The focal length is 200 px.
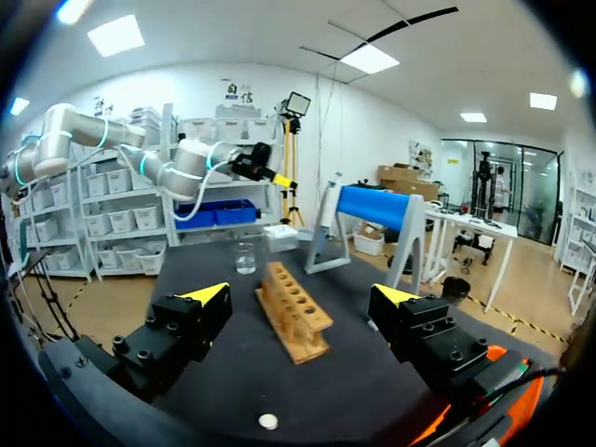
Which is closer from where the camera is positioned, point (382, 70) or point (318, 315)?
point (318, 315)

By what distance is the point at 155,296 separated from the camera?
395 millimetres

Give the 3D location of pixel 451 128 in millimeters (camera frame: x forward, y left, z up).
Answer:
(3973, -4269, 2562)

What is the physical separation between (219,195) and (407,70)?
3165 millimetres

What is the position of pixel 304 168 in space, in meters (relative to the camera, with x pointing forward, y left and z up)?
(2.730, -0.029, 0.702)

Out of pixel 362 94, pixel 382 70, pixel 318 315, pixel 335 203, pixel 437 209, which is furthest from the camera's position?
pixel 362 94

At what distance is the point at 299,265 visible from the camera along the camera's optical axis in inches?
25.09

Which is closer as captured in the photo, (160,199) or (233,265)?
(233,265)

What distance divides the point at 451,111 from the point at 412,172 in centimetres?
183.9

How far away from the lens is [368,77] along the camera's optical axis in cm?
242.4

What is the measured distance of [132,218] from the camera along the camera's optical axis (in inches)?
59.56

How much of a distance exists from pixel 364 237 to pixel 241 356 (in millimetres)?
2369

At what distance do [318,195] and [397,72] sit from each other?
232.3 cm

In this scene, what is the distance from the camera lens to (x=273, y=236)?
2.407 feet

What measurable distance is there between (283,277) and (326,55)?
2.690 meters

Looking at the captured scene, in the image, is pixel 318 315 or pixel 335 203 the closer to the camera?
pixel 318 315

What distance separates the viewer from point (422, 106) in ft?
10.268

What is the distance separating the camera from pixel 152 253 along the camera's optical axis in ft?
5.439

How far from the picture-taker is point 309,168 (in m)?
2.770

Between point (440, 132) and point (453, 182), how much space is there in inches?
60.08

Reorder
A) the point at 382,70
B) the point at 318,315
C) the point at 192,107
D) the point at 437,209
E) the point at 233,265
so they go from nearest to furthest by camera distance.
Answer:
1. the point at 318,315
2. the point at 233,265
3. the point at 437,209
4. the point at 192,107
5. the point at 382,70

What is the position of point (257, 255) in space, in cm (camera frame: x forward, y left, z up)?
(71.0, 16.6, -14.1)

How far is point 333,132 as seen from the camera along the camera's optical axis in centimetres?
285.7
